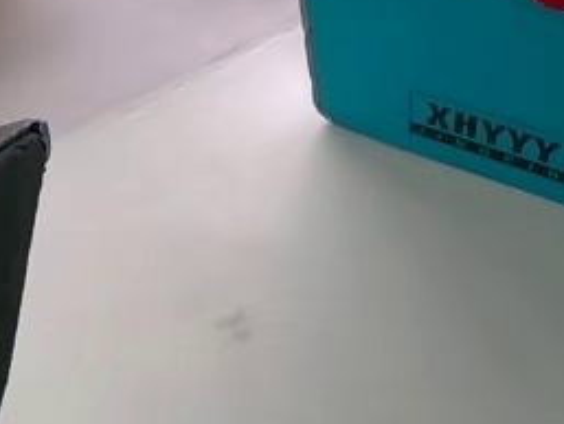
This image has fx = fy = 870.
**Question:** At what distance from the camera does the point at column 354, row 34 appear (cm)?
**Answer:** 27.4 cm

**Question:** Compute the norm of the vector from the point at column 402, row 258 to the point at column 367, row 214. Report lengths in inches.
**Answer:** 0.8 in

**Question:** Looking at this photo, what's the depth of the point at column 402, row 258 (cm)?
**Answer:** 29.1 cm

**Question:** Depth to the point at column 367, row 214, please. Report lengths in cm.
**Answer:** 30.2 cm

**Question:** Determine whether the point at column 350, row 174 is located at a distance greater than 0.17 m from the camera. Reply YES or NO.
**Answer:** YES

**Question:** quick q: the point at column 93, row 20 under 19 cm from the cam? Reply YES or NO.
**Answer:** NO

